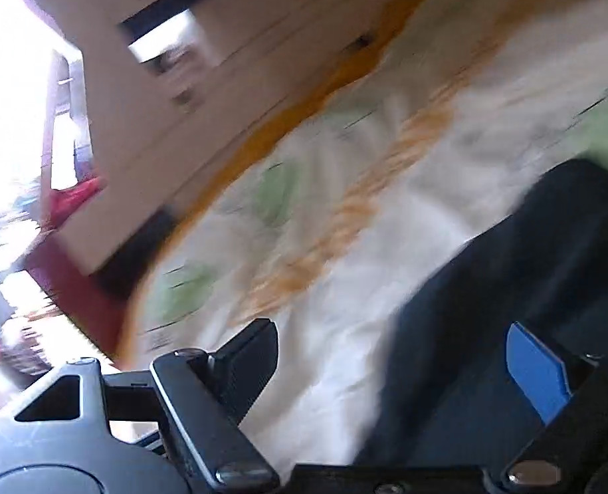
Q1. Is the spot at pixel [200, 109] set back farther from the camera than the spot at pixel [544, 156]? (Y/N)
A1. Y

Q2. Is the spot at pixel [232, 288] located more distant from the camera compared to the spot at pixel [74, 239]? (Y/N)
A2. N

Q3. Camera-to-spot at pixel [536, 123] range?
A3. I'd estimate 536 mm.

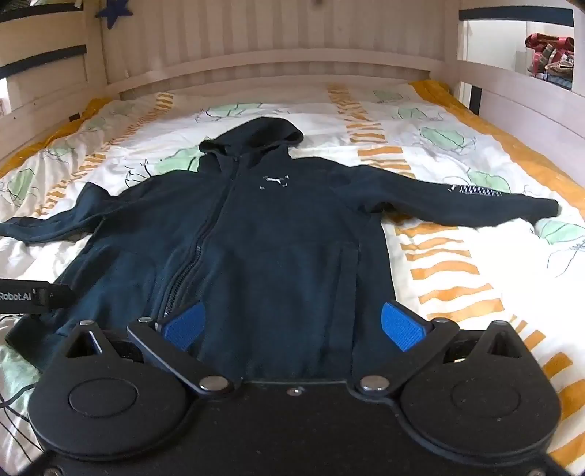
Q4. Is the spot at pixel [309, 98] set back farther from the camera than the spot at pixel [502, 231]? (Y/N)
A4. Y

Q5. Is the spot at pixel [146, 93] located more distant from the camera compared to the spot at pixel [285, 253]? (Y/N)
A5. Y

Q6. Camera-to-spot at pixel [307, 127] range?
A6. I'd estimate 688 mm.

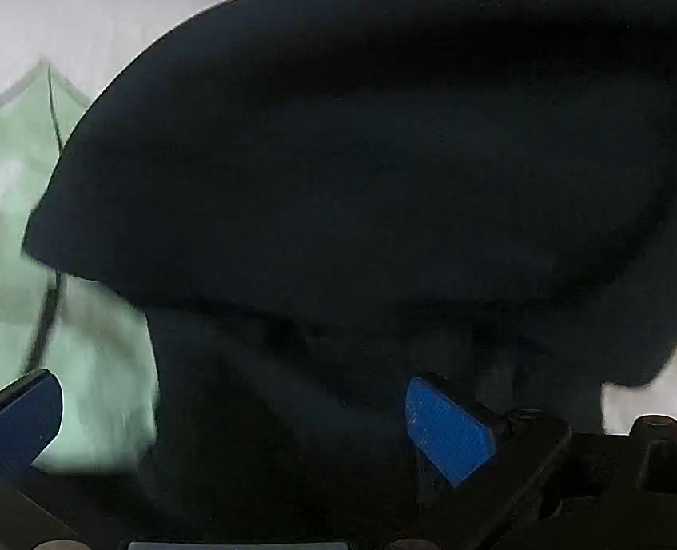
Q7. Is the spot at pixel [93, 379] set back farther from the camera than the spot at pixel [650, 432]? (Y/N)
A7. Y

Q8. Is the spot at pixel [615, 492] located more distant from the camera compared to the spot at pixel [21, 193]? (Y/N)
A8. N

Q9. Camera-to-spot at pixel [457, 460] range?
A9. I'd estimate 113 mm.

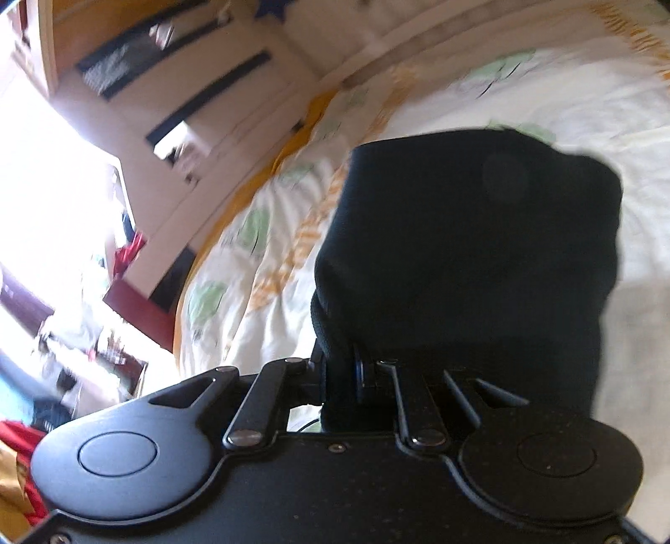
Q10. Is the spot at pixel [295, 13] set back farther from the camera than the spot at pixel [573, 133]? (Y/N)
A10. Y

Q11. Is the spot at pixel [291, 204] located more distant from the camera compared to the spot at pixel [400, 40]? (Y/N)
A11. N

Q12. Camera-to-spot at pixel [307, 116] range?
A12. I'd estimate 1228 mm.

